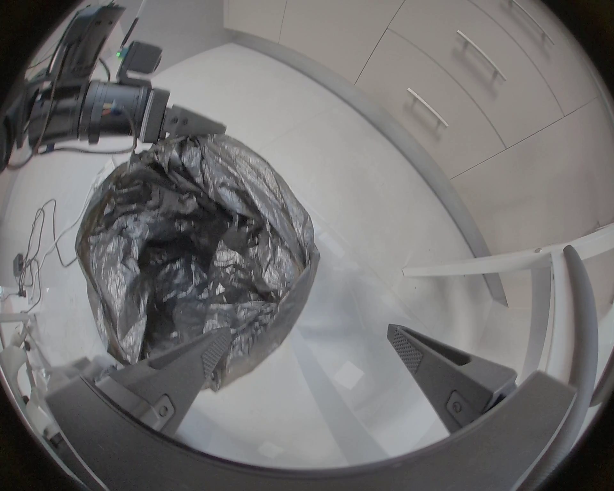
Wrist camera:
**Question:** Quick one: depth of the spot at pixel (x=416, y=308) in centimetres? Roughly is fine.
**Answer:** 45 cm.

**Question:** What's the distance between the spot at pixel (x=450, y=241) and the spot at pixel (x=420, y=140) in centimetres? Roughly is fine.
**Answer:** 40 cm.

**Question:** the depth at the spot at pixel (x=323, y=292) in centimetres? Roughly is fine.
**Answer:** 39 cm.

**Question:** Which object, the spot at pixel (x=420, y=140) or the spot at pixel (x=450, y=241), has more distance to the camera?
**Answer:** The spot at pixel (x=450, y=241).

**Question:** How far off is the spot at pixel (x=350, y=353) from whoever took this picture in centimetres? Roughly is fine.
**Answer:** 38 cm.

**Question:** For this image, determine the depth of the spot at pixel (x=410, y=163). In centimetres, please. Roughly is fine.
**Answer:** 55 cm.

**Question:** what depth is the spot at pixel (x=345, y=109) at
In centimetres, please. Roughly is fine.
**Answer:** 52 cm.

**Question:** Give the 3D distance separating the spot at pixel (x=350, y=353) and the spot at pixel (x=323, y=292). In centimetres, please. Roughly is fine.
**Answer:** 19 cm.

